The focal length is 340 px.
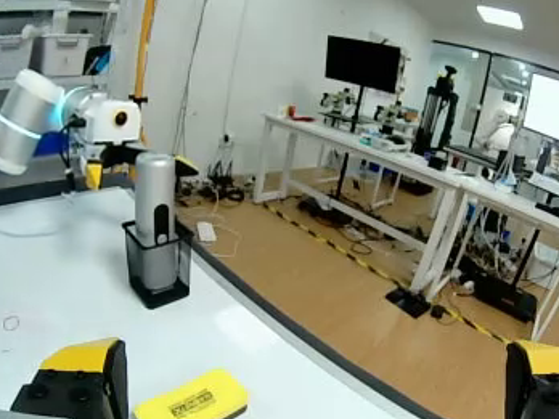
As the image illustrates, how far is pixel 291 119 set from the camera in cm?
252.2

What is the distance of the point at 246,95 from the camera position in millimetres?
3045

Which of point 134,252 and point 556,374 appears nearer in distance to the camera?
point 556,374

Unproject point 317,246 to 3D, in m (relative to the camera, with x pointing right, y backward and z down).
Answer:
(0.259, -2.329, 0.256)

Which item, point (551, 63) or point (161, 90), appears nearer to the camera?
point (161, 90)

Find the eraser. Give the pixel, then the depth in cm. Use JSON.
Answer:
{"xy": [191, 410], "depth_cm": 26.5}

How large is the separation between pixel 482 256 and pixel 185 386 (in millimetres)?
2720

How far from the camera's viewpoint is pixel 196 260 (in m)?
0.546

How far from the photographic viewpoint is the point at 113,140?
459 mm

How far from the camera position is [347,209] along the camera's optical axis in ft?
8.353

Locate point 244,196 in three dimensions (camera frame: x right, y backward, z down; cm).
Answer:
(-30.5, -297.5, -11.2)

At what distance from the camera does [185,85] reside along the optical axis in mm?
2598

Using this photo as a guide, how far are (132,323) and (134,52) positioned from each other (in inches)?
93.43

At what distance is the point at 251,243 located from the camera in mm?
2242

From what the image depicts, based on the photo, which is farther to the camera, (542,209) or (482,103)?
(482,103)

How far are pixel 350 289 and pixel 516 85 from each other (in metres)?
4.903

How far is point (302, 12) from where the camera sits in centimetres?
308.3

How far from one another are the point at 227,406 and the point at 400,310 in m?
1.679
